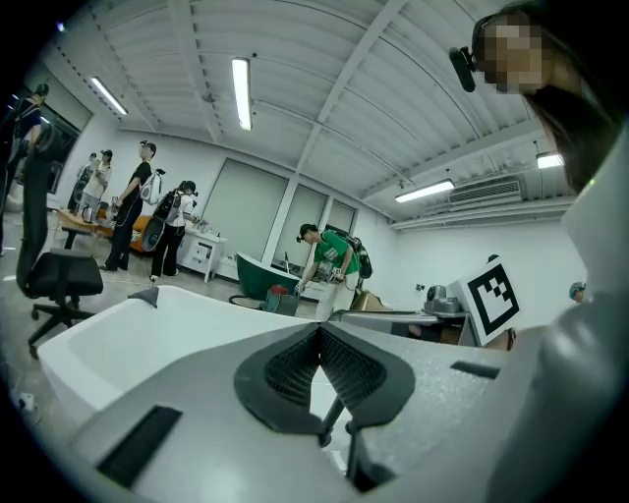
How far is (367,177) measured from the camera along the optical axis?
287.6 cm

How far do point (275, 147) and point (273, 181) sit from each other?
752 mm

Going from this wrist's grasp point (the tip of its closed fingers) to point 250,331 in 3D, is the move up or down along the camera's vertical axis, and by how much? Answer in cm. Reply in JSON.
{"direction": "down", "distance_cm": 35.6}

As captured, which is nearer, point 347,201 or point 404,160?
point 404,160

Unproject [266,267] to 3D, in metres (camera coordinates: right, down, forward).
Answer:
(-0.878, 0.323, 2.578)

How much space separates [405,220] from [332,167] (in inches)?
100.94

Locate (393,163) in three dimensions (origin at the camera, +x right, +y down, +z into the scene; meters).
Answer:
(1.364, -1.515, 2.216)

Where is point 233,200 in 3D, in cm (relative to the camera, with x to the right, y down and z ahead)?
(-180.9, -107.6, 293.4)

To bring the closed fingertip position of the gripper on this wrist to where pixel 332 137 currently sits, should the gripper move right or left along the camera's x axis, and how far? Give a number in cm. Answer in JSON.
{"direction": "right", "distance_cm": 26.8}

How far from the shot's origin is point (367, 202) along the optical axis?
11.793 feet

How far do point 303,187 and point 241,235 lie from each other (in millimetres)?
1825

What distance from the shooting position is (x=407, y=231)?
12.656ft

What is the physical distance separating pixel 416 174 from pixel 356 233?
2003 mm

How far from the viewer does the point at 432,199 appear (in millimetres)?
2648

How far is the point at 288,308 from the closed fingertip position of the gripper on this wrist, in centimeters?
207.4

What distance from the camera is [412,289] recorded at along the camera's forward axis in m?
3.298

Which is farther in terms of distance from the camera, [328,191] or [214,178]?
[328,191]

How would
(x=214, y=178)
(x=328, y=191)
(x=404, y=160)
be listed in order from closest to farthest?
(x=404, y=160) → (x=214, y=178) → (x=328, y=191)

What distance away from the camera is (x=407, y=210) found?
348.2 centimetres

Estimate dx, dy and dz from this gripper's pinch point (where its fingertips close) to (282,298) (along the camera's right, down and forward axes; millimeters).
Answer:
(-458, 605, 1821)

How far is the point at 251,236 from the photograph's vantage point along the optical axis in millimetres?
3089

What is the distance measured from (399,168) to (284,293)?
2865mm

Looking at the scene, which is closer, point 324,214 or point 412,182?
point 412,182

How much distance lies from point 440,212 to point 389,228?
5.028ft

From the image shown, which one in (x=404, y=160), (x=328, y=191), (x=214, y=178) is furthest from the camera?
(x=328, y=191)

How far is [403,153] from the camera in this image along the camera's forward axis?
1916 millimetres

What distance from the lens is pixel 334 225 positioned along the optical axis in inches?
145.81
